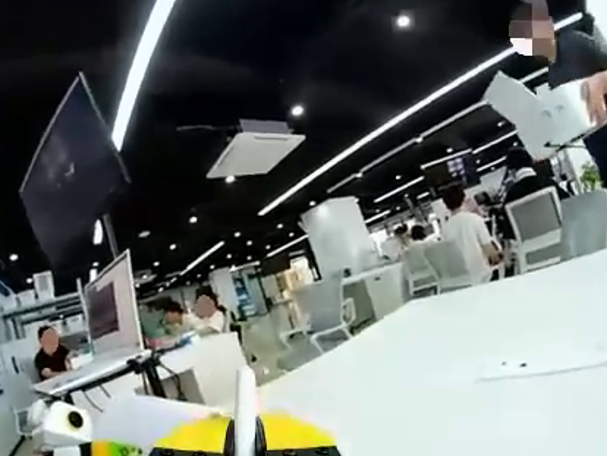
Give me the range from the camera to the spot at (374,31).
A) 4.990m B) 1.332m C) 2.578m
C
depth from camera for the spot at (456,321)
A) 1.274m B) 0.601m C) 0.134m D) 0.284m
B
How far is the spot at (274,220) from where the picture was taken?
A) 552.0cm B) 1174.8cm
A
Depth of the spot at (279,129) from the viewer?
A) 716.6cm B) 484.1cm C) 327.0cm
C
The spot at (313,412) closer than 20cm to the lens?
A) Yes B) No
B
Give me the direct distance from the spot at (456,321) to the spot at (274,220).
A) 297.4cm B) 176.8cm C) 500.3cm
C
